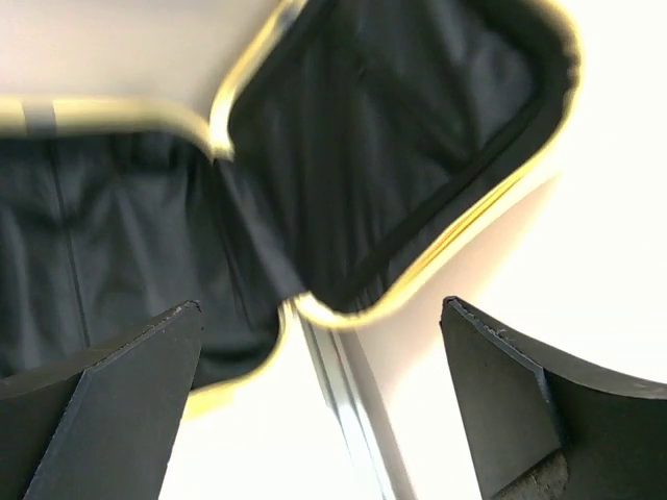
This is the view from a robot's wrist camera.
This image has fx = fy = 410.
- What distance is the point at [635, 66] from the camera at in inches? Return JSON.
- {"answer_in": 14.3}
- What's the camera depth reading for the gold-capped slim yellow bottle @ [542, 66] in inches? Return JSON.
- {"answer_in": null}
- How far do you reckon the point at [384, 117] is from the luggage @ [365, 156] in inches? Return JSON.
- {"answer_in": 1.9}
